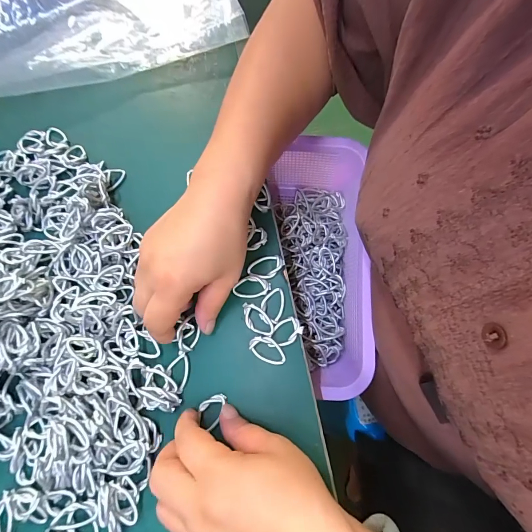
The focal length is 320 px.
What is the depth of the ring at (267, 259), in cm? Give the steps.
Endpoints: (248, 268), (283, 265)
Physical size ≈ 3.2 cm
Apparent size = √((283 − 248)² + (268 − 265)²) = 35 px
Depth = focal length × physical size ÷ apparent size = 320 × 3.2 ÷ 35 = 29.3 cm
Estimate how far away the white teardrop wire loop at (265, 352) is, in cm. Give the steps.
Endpoints: (252, 338), (284, 363)
Physical size ≈ 3.3 cm
Apparent size = √((284 − 252)² + (363 − 338)²) = 41 px
Depth = focal length × physical size ÷ apparent size = 320 × 3.3 ÷ 41 = 25.8 cm
